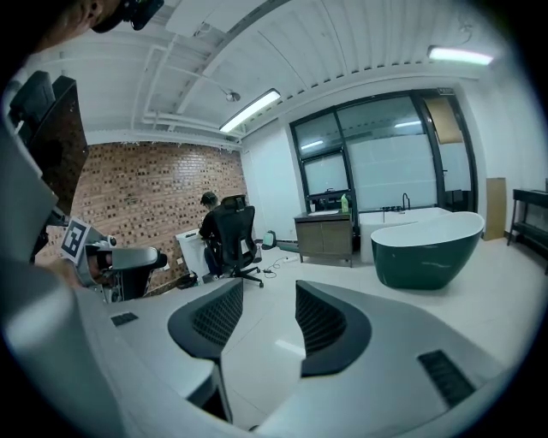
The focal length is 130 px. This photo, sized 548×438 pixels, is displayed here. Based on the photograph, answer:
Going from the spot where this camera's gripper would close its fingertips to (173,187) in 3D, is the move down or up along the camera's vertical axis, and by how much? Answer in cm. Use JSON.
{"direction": "up", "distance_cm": 55.5}

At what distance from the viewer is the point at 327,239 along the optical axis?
5.390ft

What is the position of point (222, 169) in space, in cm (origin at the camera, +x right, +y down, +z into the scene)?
(-106.2, -104.1, 258.7)

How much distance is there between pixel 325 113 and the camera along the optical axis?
6.483 ft

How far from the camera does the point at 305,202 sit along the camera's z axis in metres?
2.617

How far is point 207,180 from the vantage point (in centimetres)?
231.4

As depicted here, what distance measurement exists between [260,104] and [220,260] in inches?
83.22

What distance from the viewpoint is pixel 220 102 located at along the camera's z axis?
160.8 cm

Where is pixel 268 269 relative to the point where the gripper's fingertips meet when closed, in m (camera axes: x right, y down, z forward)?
(-0.044, 0.749, 1.849)

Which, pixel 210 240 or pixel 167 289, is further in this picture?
pixel 167 289

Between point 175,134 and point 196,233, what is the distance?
70.37 inches

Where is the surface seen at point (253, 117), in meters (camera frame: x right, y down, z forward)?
(-0.378, -2.145, 2.336)

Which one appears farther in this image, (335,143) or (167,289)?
(335,143)

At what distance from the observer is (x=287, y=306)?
1.141 m

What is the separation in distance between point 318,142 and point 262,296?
2.761m

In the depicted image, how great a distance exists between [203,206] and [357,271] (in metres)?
2.659

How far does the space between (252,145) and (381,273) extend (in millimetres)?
3245

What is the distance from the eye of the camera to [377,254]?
108.4cm

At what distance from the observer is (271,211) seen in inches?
112.60

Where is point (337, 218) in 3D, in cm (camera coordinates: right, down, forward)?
(81.8, 0.5, 149.9)

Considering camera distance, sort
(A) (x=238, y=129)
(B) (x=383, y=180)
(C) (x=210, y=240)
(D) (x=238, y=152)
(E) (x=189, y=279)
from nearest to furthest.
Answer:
1. (C) (x=210, y=240)
2. (E) (x=189, y=279)
3. (B) (x=383, y=180)
4. (A) (x=238, y=129)
5. (D) (x=238, y=152)

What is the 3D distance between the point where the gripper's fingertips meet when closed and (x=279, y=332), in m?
1.166

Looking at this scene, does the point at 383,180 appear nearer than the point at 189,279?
No

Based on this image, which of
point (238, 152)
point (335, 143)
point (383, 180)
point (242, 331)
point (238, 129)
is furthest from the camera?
point (238, 152)

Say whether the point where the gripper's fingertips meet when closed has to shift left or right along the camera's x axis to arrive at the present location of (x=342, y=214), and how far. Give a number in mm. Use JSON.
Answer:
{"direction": "right", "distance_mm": 874}

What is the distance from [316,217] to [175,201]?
219.4 centimetres

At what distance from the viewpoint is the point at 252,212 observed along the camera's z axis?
59.75 inches
